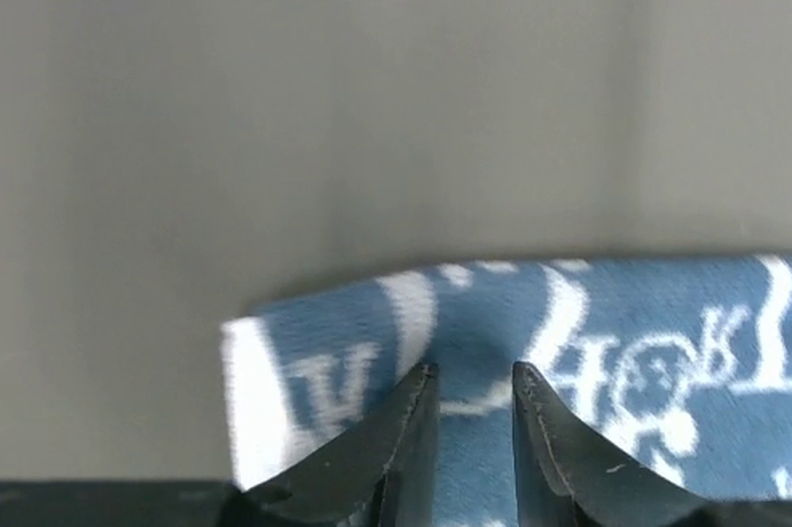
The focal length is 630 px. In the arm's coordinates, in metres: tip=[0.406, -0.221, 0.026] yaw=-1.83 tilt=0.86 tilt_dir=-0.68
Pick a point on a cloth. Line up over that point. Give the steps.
Cloth: at (707, 365)
Where the gripper would land: (462, 374)
Offset right in the picture ≈ 0.078 m
Offset up in the picture ≈ -0.004 m
Picture right, in the arm's axes = (cos(yaw), sin(yaw)) = (cos(-1.83), sin(-1.83)) = (-0.256, -0.967)
Picture up, in the arm's axes = (-sin(yaw), cos(yaw)) = (0.967, -0.256)
Move = offset right · picture right + offset up · picture up = 0.078 · (-0.256, -0.967) + (-0.004) · (0.967, -0.256) = (-0.024, -0.074) m
New position = tip + move = (0.406, -0.221) + (-0.024, -0.074) = (0.382, -0.295) m
Distance to move = √((-0.024)² + (-0.074)²) = 0.078 m
Lined up before moving (within 0.02 m)? 0.078 ≥ 0.02, so no
